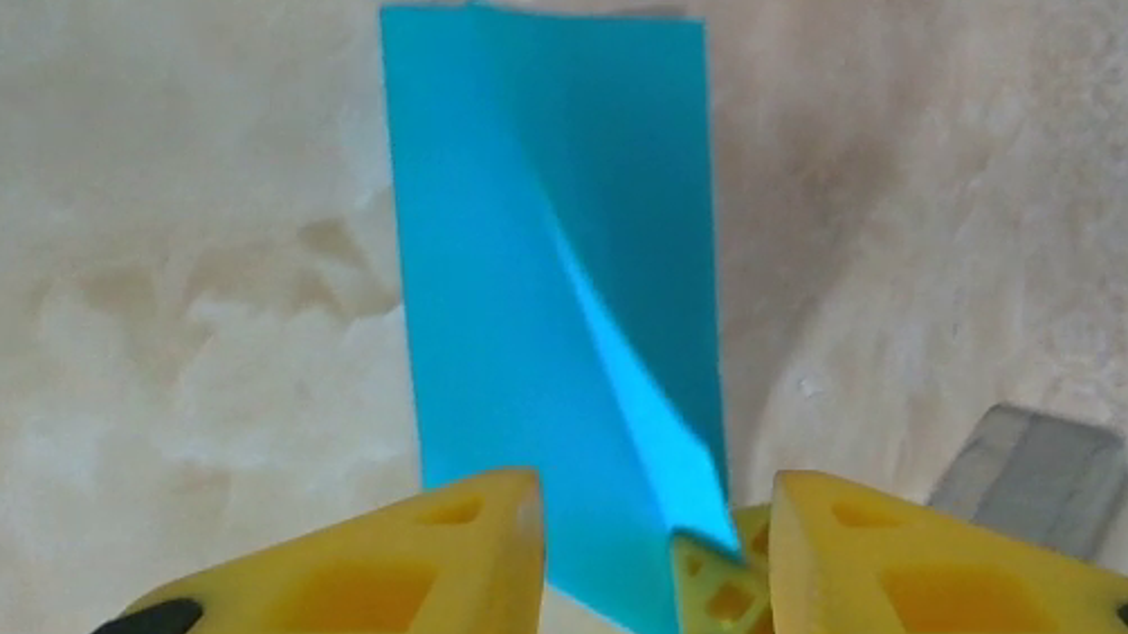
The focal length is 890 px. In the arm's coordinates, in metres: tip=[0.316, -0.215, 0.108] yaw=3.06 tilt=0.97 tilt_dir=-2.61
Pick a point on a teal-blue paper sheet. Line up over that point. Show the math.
Teal-blue paper sheet: pixel (547, 136)
Where the gripper would land: (244, 395)
Gap right in the image ~ 0.066 m
Gap up in the image ~ 0.052 m
Image right, in the arm's axes = (cos(yaw), sin(yaw)) = (cos(3.06), sin(3.06)) = (-0.997, 0.082)
Image up, in the arm's axes = (-sin(yaw), cos(yaw)) = (-0.082, -0.997)
Move = gap right * image right + gap up * image up = 0.066 * (-0.997, 0.082) + 0.052 * (-0.082, -0.997) = (-0.070, -0.046) m
Target = tip + move = (0.316, -0.215) + (-0.070, -0.046) = (0.246, -0.261) m
Distance to move = sqrt((-0.070)**2 + (-0.046)**2) = 0.084 m
Already lined up (within 0.02 m)? 0.084 >= 0.02, so no
